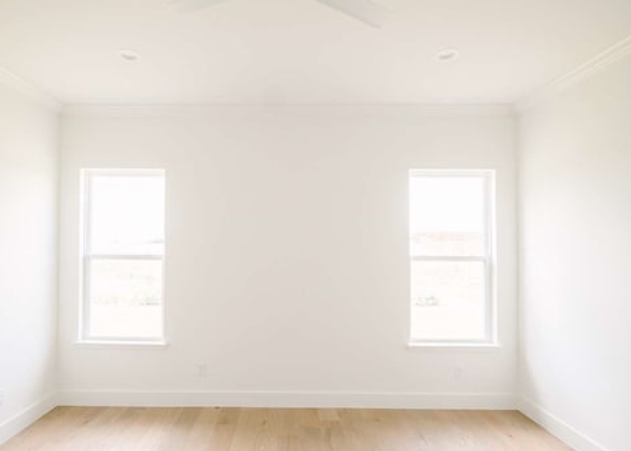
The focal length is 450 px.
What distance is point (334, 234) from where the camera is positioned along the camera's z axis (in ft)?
13.8

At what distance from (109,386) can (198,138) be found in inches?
96.0

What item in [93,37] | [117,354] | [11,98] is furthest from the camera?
[117,354]

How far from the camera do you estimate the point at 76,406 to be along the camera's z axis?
3909 millimetres

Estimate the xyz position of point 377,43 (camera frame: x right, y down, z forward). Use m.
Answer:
(0.38, -1.16, 2.96)

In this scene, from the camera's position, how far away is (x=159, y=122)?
4154 millimetres

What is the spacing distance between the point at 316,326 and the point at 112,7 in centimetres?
295

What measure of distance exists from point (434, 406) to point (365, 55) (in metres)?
3.06

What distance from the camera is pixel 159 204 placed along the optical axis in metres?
4.22

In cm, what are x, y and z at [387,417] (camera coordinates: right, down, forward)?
(62, 166, 393)

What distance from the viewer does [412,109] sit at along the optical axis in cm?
427

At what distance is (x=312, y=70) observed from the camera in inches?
133

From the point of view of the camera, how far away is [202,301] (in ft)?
13.4

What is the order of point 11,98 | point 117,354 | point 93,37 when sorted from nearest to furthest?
point 93,37
point 11,98
point 117,354

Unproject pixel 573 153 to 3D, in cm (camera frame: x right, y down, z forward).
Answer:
(192, -54, 358)

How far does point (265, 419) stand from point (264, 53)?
9.46ft

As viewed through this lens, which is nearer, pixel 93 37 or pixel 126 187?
pixel 93 37

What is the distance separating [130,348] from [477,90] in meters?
3.79

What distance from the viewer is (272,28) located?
2.71m

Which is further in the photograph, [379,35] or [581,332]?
[581,332]

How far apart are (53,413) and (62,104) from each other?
2789 mm

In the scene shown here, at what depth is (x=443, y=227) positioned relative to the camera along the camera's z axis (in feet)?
14.5

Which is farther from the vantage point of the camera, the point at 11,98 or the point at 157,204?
the point at 157,204
